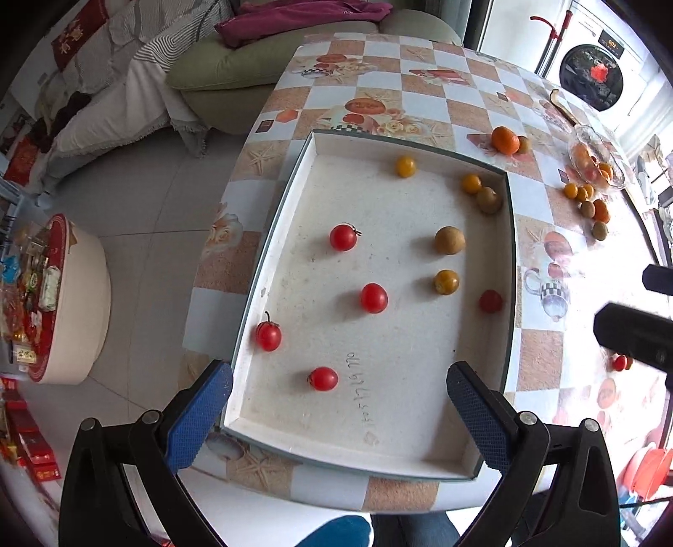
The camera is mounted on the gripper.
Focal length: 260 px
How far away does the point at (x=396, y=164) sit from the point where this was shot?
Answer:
23.8 centimetres
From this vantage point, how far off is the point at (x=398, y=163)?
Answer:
23.5 centimetres
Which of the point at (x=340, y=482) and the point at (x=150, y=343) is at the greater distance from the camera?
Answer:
the point at (x=150, y=343)
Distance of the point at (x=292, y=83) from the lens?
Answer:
30.8 centimetres
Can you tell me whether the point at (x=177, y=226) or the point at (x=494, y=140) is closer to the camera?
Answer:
the point at (x=494, y=140)
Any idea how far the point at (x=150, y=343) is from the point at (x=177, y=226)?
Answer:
49.6 centimetres
